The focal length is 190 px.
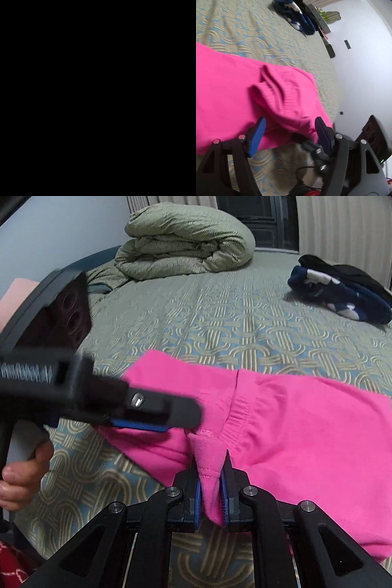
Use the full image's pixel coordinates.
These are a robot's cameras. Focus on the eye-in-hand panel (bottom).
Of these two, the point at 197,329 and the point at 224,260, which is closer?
the point at 197,329

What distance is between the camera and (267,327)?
0.33 m

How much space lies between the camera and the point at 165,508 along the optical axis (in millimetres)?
69

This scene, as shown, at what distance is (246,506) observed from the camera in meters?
0.07

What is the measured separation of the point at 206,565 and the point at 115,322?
620mm

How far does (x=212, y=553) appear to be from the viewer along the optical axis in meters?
0.12

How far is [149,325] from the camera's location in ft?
1.46

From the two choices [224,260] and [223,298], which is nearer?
[223,298]

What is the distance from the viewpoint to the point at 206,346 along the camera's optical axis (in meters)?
0.33

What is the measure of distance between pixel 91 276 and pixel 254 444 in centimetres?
116.1

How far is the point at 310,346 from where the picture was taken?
0.27 meters

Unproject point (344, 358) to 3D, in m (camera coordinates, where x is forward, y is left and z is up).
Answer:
(0.238, -0.246, 0.062)

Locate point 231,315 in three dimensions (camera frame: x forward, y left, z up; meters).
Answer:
(0.384, -0.075, 0.169)

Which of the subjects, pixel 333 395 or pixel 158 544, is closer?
pixel 158 544

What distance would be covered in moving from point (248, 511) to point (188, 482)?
0.115 ft

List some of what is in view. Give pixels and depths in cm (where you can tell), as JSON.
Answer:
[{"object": "folded green quilt", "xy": [186, 237]}, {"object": "patterned bedspread", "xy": [240, 332], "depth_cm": 33.8}, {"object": "ribbed waistband", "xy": [237, 419]}]

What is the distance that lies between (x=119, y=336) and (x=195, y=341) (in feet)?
0.77

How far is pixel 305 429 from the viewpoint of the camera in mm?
130
